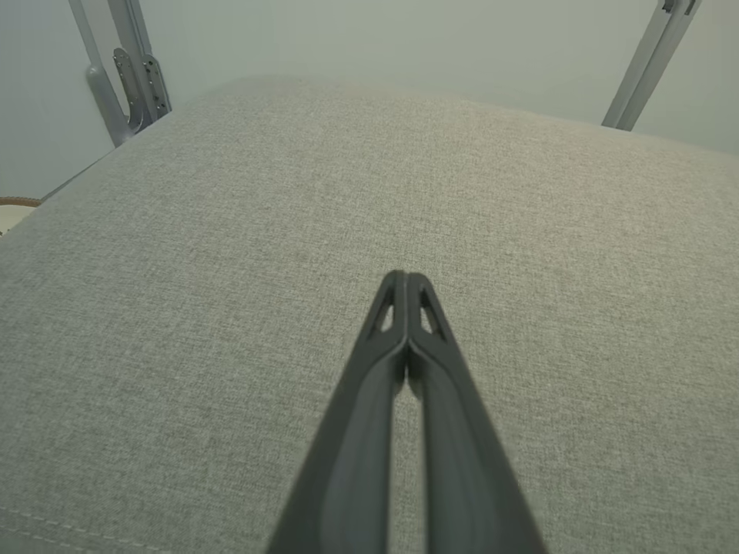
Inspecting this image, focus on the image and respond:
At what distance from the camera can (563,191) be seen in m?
0.283

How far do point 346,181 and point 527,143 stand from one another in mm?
184

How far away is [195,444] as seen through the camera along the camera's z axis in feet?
0.540

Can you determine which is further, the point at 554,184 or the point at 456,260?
the point at 554,184

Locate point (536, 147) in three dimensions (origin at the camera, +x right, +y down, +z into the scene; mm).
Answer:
(155, -121, 335)

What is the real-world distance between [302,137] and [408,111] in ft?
0.393

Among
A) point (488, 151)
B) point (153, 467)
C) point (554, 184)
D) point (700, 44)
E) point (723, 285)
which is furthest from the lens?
point (700, 44)

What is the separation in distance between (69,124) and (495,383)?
843mm

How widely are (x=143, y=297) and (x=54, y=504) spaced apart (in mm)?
98

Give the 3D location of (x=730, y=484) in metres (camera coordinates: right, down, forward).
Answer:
(0.165, 0.096, 0.156)

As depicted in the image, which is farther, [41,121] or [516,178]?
[41,121]

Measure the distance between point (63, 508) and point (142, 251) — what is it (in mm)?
134

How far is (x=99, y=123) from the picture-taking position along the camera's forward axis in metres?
0.738

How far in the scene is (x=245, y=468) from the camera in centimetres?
16.0

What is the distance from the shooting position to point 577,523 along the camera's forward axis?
151 millimetres

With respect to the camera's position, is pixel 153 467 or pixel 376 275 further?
pixel 376 275

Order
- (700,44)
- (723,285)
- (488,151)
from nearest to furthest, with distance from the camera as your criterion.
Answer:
1. (723,285)
2. (488,151)
3. (700,44)

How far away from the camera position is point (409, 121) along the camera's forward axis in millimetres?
357

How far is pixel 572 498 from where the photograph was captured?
0.155m

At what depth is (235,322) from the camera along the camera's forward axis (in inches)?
7.83

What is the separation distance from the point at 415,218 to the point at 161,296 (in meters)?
0.158

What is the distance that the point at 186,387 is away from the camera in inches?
7.01

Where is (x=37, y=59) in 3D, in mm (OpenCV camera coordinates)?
(-530, -346, 588)
